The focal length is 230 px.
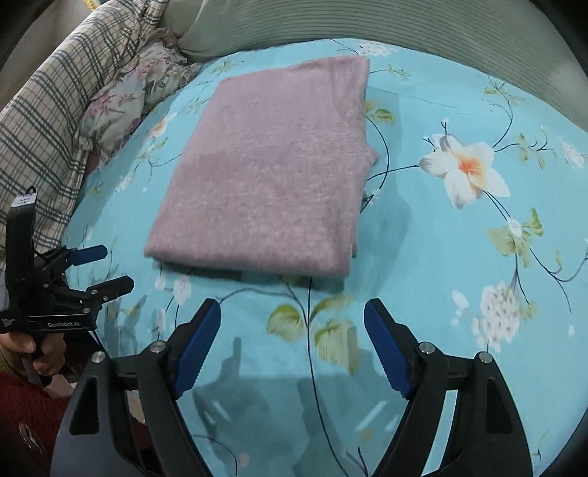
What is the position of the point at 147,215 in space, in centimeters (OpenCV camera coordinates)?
(-20.2, -4.1, 27.3)

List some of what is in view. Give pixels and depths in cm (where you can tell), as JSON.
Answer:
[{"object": "sheet", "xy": [459, 257], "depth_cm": 14.8}, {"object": "plaid blanket", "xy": [55, 121]}, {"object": "ribbed green cushion", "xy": [367, 26]}]

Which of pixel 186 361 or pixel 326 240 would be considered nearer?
pixel 186 361

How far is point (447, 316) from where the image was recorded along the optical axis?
0.441ft

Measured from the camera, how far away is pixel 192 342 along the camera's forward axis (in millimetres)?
78

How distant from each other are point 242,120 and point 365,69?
16.1 cm

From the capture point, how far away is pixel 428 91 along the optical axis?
0.729 feet

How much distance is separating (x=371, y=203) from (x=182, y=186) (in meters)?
0.199

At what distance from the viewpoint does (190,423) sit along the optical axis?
14.9 cm

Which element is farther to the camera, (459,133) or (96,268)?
(96,268)

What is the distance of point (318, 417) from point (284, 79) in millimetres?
378

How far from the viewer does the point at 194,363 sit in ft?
0.253

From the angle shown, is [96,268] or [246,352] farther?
[96,268]

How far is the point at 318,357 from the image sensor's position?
15.4cm

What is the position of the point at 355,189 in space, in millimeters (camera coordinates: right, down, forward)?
(46, -40, 155)

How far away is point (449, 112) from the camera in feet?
0.664

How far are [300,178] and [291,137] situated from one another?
0.166ft

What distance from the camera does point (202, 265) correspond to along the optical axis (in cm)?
19.0
